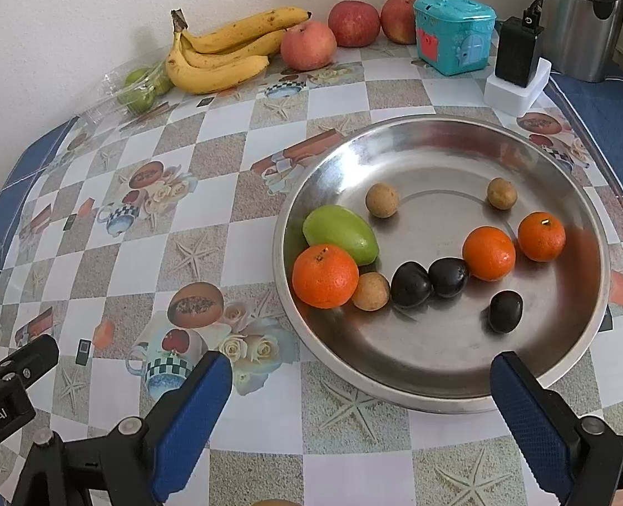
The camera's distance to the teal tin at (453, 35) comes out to 29.6 centimetres.
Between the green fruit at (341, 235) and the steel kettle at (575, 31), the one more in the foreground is the green fruit.
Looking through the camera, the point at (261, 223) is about 28.7 centimetres away.
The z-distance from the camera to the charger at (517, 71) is 26.2 centimetres.
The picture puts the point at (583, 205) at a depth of 19.1 centimetres.
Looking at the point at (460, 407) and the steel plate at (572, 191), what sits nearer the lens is the point at (460, 407).
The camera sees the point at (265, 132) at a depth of 35.2 centimetres.
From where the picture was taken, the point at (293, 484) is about 17.6 centimetres away.
